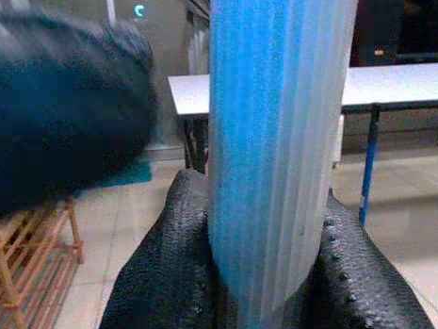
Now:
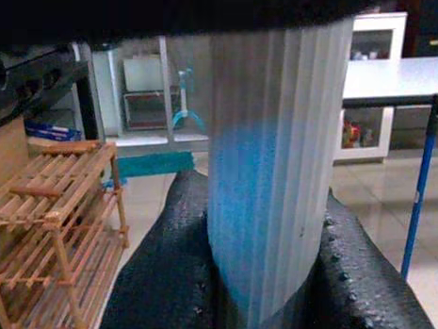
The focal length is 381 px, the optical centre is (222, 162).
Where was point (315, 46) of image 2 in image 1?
moved
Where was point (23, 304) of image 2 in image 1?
out of view
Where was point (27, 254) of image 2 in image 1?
out of view
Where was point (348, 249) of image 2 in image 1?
on the gripper
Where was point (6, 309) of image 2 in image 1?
out of view
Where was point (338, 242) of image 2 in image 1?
on the gripper
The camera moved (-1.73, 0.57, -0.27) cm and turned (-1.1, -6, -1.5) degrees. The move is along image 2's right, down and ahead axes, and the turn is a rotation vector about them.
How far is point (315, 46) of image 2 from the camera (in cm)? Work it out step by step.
In image 1: it moved, so can't triangulate
Depth by eye ≈ 5.4 cm
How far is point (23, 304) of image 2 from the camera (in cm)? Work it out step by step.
In image 1: out of view, so can't triangulate
Depth by eye ≈ 113.0 cm
